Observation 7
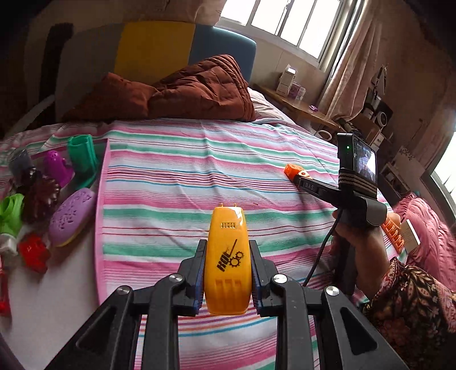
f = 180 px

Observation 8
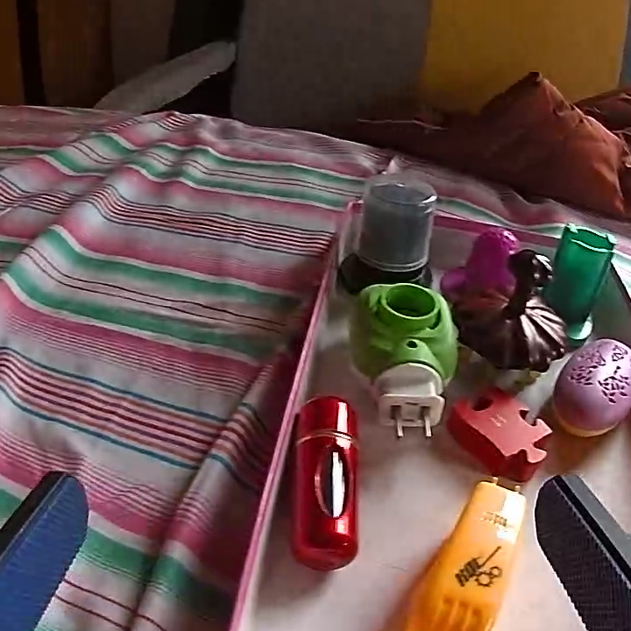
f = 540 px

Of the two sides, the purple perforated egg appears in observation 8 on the right.
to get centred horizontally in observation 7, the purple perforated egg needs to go right.
